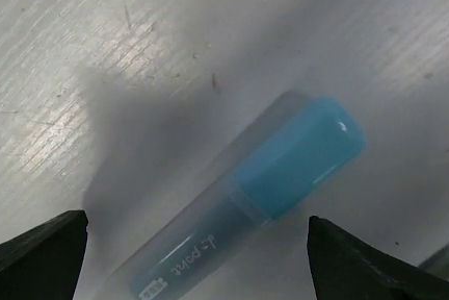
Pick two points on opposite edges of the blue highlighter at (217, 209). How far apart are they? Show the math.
True size ≈ 2.2 cm
Opposite edges: (202, 191), (242, 240)
Size in the image = √((242 − 202)² + (240 − 191)²) = 63 px
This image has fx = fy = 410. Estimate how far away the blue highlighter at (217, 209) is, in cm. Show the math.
Distance = focal length × true size / size in the image = 410 × 2.2 / 63 = 14.3 cm
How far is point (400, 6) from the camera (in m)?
0.132
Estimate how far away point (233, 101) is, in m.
0.142
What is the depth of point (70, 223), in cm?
13.5
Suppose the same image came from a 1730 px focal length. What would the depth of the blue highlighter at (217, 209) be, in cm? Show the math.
Distance = focal length × true size / size in the image = 1730 × 2.2 / 63 = 60.4 cm
